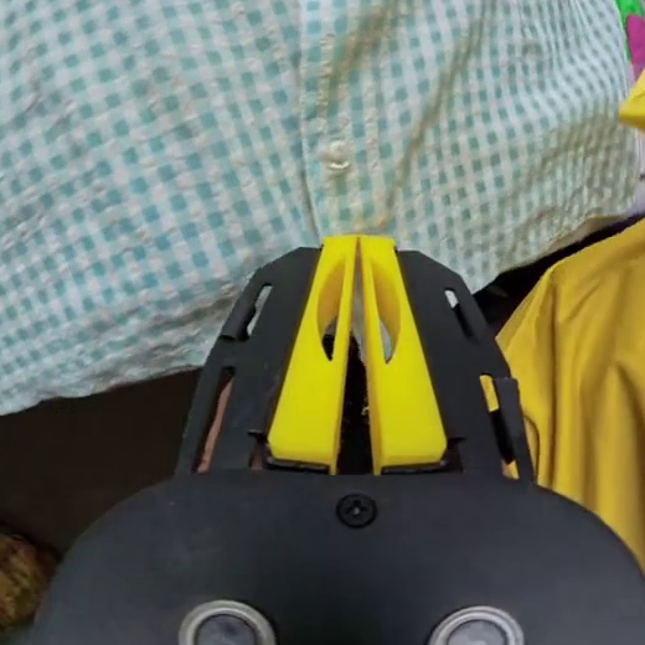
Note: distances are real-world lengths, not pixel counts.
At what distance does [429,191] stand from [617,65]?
229mm

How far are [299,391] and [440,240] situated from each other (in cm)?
18.4

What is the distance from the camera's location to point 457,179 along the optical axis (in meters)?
0.206

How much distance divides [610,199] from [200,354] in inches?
14.66

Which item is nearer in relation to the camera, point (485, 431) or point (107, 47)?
point (485, 431)

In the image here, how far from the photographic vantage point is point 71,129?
129 millimetres

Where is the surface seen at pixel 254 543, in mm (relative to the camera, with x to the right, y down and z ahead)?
(-11, 36, 51)

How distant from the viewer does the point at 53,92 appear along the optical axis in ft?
0.386

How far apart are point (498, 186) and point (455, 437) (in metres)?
0.209

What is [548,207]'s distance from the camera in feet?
0.767

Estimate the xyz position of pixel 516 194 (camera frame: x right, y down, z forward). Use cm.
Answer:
(14.4, -9.0, 22.0)

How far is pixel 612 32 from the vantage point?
0.535 feet

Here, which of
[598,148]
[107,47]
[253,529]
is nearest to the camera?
[253,529]

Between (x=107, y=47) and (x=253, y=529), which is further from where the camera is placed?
(x=107, y=47)

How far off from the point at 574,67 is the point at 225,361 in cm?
31.8

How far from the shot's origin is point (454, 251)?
0.232 metres

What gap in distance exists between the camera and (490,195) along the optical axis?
0.215 metres

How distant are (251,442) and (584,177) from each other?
1.066 feet

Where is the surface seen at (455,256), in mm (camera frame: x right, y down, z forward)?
(95, -45, 234)

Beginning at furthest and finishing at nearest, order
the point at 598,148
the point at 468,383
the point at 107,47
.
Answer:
the point at 598,148 → the point at 107,47 → the point at 468,383

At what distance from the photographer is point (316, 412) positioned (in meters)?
0.075

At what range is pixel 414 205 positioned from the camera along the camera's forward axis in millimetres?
208
